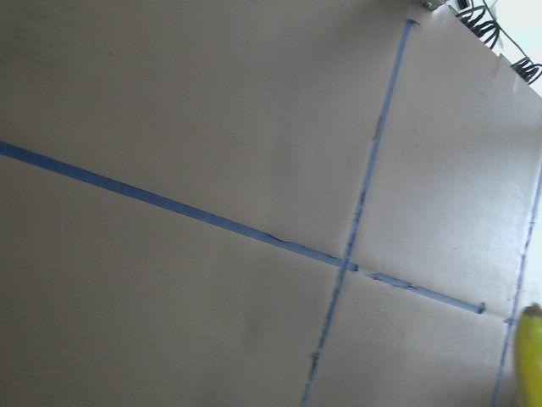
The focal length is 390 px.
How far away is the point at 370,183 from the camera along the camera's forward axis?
19.56 inches

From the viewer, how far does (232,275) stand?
402 mm

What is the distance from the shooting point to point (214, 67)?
1.284 ft

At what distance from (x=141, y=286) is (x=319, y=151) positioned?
0.242 meters

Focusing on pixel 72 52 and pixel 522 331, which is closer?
pixel 522 331

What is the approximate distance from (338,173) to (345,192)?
0.083 feet

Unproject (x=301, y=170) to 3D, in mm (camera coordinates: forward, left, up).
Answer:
(445, -34, 40)

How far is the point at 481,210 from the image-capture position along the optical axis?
616 mm

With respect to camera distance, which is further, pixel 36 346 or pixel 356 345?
pixel 356 345

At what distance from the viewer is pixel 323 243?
0.461 meters

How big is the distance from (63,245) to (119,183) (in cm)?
6.9

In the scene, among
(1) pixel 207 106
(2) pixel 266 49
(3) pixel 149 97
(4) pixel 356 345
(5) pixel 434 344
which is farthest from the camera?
(5) pixel 434 344

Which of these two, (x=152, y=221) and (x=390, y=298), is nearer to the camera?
(x=152, y=221)

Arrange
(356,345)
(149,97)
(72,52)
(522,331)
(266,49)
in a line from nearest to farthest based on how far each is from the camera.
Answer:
(522,331)
(72,52)
(149,97)
(266,49)
(356,345)

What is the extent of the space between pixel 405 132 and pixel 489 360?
0.403 metres

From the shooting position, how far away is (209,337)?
390 mm

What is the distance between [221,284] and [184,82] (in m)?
0.200

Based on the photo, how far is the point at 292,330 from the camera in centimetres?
43.9

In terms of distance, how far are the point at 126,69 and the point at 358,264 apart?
335 mm

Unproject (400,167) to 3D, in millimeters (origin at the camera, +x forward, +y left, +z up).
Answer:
(524, -171, 51)

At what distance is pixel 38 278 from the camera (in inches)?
12.44

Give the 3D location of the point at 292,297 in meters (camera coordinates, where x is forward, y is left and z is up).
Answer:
(0.439, -0.024, -0.102)

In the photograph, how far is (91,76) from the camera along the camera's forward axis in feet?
1.100
